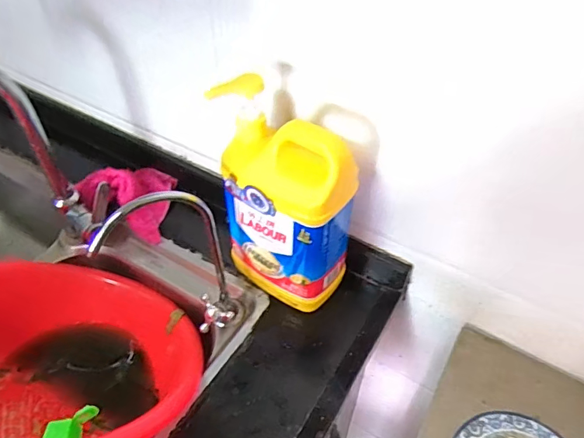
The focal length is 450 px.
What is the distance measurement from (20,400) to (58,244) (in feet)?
0.758

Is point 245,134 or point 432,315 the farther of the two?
point 432,315

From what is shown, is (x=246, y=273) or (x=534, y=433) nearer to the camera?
(x=534, y=433)

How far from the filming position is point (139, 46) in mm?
656

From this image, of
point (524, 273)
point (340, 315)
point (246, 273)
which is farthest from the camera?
point (340, 315)

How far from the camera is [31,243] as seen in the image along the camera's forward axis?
1064mm

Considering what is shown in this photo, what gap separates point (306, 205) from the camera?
1.523ft

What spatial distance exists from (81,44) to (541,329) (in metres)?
0.780

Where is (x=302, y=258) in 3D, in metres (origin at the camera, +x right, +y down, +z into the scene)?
(0.012, 0.045, 0.520)

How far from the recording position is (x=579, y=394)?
539 mm

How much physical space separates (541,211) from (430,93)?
0.596 feet

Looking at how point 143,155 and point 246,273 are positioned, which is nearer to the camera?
point 246,273

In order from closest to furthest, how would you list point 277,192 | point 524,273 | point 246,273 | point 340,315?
1. point 277,192
2. point 524,273
3. point 246,273
4. point 340,315

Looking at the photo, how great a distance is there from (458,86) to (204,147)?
39.3 cm

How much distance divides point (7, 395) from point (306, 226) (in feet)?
1.508

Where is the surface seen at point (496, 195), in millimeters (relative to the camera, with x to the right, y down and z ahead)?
(234, -26, 515)

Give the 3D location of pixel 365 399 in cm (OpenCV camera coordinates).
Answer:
(14.8, 36.1, 90.6)

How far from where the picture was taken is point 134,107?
0.748m

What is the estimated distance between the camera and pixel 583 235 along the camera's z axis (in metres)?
0.490

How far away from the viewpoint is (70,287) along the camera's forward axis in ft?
2.346

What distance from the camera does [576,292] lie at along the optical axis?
0.499 m

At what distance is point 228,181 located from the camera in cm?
51.9

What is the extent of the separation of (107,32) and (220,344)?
47.6 centimetres
